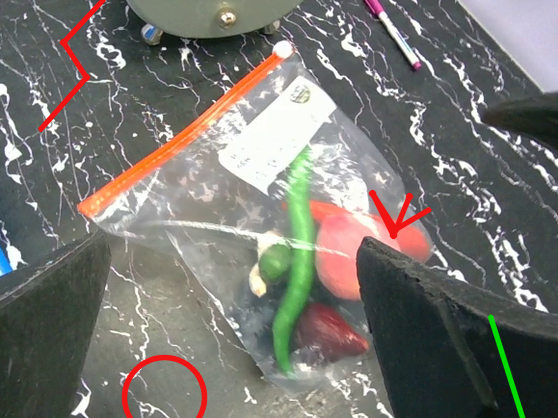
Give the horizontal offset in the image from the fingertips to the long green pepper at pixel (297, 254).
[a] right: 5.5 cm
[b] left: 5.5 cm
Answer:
a
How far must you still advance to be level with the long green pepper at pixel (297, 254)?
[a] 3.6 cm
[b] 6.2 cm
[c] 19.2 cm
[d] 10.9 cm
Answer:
d
